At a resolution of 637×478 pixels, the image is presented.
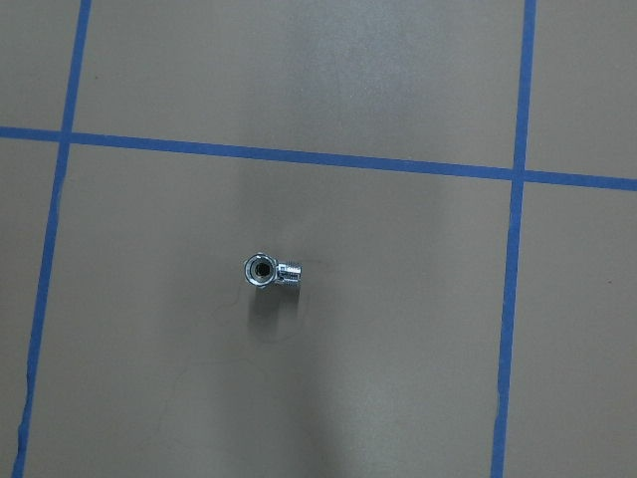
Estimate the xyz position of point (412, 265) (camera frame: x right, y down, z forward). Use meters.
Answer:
(0.080, 0.024, 0.393)

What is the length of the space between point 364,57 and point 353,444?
335mm

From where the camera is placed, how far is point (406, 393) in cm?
38.5

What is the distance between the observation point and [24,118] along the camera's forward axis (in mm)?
416

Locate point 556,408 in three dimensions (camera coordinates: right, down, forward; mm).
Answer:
(197, 142, 380)

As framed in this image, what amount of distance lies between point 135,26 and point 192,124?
108 millimetres

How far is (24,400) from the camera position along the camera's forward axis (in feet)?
1.301

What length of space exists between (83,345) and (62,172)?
0.154 meters

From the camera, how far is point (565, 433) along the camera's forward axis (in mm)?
378

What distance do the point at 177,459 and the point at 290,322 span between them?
0.490ft

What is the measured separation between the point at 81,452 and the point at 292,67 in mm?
382

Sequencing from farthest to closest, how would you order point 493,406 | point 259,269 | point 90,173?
1. point 90,173
2. point 493,406
3. point 259,269

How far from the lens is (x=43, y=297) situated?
40.3 cm

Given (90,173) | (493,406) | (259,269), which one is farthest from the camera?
(90,173)

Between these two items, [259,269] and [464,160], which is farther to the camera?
[464,160]

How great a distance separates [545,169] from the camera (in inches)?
15.54

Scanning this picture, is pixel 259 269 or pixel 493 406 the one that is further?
pixel 493 406

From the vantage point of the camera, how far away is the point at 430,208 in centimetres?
39.6

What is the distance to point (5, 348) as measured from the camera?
401mm

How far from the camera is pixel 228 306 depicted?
1.301 ft

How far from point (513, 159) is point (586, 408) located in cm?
21.7

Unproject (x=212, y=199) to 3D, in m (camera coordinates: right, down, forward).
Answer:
(-0.093, -0.033, 0.404)
